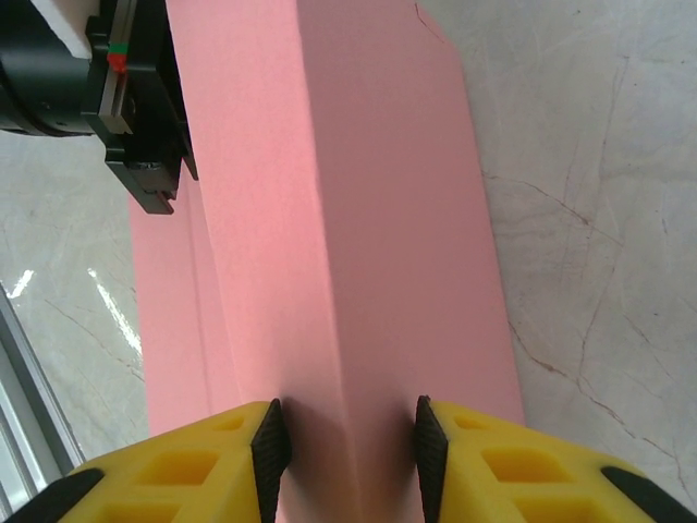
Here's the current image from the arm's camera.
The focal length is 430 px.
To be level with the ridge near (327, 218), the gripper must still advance 0.01 m.
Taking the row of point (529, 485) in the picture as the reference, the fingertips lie above it.
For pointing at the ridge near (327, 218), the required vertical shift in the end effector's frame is up.
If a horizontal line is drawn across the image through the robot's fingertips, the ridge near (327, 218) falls above it.
